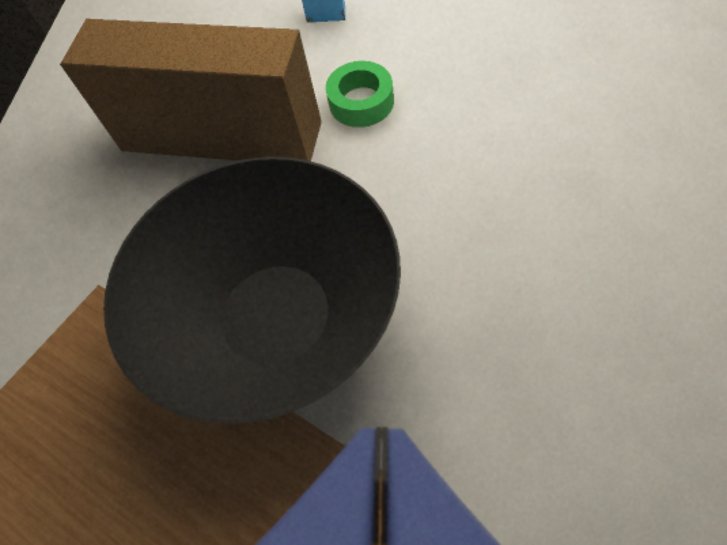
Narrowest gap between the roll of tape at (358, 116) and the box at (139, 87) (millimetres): 10 millimeters
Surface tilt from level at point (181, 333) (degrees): 43°
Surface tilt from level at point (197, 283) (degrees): 41°
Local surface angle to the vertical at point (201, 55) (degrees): 90°
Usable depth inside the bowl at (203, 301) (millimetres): 55 millimeters
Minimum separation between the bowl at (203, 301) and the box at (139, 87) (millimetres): 38 millimeters
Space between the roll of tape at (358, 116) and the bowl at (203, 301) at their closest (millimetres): 90 millimeters
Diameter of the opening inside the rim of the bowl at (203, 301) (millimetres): 167 millimeters
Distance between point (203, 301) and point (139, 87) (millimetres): 151 millimeters
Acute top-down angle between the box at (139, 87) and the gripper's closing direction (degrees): 8°
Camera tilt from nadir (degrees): 29°
